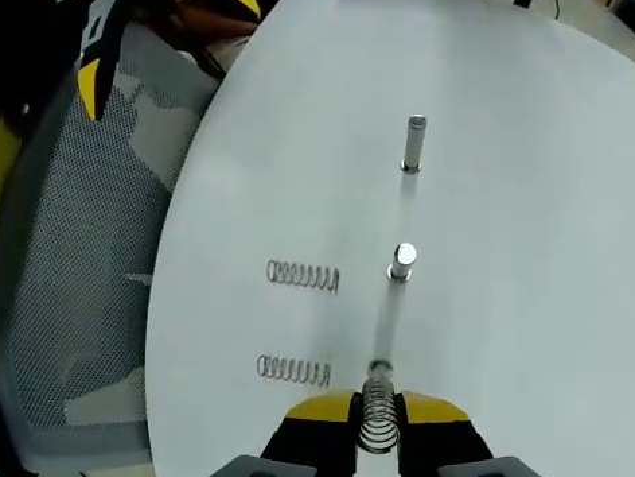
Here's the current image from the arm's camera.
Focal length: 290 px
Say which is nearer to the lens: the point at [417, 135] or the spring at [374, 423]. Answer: spring at [374, 423]
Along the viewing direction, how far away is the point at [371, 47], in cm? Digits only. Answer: 27
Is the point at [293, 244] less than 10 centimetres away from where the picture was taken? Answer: No
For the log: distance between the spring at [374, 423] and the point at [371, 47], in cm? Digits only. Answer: 35
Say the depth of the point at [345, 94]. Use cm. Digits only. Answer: 25
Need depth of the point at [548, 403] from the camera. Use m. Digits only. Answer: 0.14
